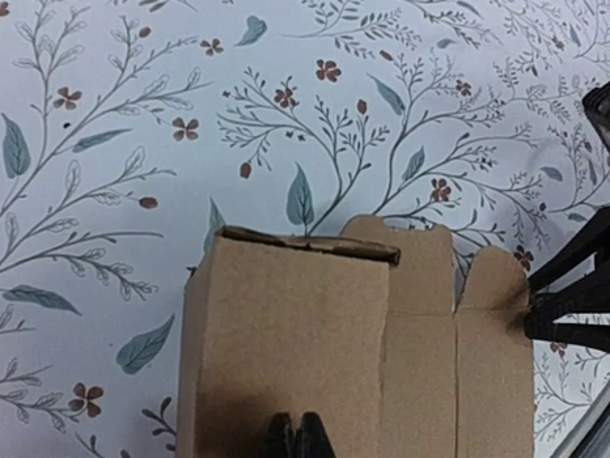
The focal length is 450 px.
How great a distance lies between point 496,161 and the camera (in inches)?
10.93

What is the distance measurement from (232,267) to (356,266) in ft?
0.108

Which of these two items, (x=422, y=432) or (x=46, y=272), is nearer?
(x=46, y=272)

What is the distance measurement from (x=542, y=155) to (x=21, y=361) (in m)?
0.347

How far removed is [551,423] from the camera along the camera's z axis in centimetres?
23.6

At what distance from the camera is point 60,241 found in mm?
174

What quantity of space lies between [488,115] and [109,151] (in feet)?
0.802

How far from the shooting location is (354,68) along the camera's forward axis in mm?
257

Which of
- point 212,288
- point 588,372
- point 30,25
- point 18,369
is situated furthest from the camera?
point 588,372

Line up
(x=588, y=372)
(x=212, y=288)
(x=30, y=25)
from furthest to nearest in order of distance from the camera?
(x=588, y=372)
(x=30, y=25)
(x=212, y=288)

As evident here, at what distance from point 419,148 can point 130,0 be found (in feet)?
0.626

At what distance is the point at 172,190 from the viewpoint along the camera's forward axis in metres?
0.198

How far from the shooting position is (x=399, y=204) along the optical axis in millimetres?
239

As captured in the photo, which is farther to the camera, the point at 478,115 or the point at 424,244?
the point at 478,115

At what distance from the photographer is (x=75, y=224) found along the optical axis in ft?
0.585

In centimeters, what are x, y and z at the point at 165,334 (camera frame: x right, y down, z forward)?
(-5.9, 4.5, 18.0)

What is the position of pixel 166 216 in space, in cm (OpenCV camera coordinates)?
(-6.2, -0.5, 19.4)

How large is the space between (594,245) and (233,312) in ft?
0.697

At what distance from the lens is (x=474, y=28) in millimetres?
316

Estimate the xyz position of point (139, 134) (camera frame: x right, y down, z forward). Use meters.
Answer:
(-0.079, -0.045, 0.200)

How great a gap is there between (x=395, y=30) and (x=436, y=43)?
3.4cm

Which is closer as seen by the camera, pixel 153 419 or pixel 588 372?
pixel 153 419

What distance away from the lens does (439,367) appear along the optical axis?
0.212m
